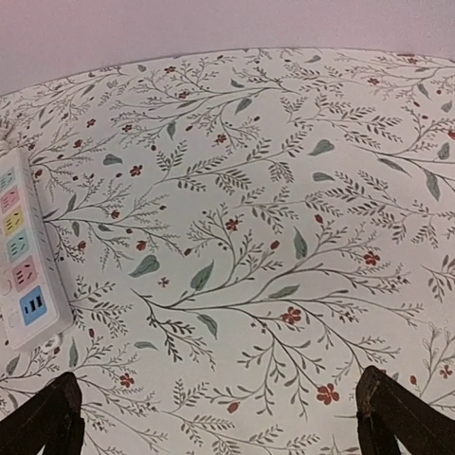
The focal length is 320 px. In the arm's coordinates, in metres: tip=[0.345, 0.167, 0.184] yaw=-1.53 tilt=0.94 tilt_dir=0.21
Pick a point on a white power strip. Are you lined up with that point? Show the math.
White power strip: pixel (35, 307)
Going straight down, the gripper lands at: (268, 384)
Error right in the image ≈ -0.225 m
Error up in the image ≈ 0.070 m
Image right, in the arm's axes = (cos(yaw), sin(yaw)) = (cos(-1.53), sin(-1.53)) = (0.041, -0.999)
Image up, in the arm's axes = (-sin(yaw), cos(yaw)) = (0.999, 0.041)
Move = error right * image right + error up * image up = -0.225 * (0.041, -0.999) + 0.070 * (0.999, 0.041) = (0.061, 0.228) m
New position = tip + move = (0.345, 0.167) + (0.061, 0.228) = (0.406, 0.395) m
Distance to move = sqrt(0.061^2 + 0.228^2) = 0.236 m
Lined up (within 0.02 m)? 0.236 >= 0.02, so no
